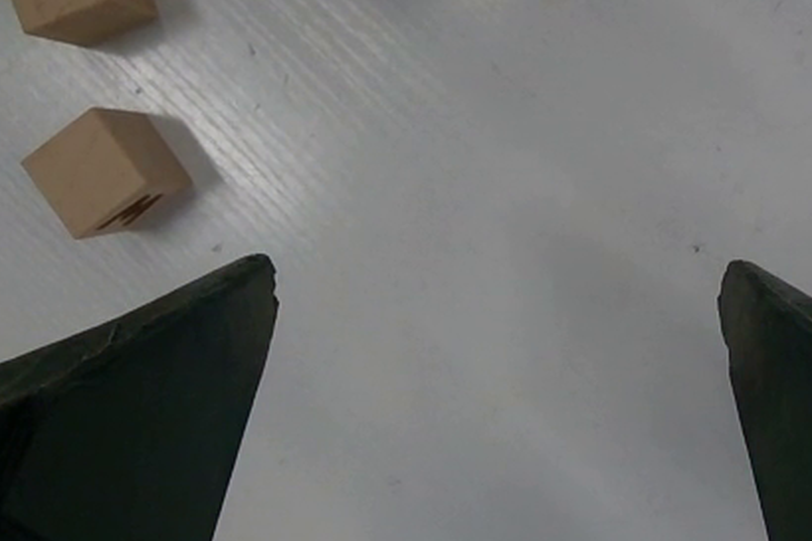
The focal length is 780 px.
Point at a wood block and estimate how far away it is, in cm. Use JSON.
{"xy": [107, 165], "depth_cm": 23.5}
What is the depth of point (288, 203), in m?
0.263
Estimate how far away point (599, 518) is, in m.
0.263
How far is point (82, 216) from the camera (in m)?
0.236
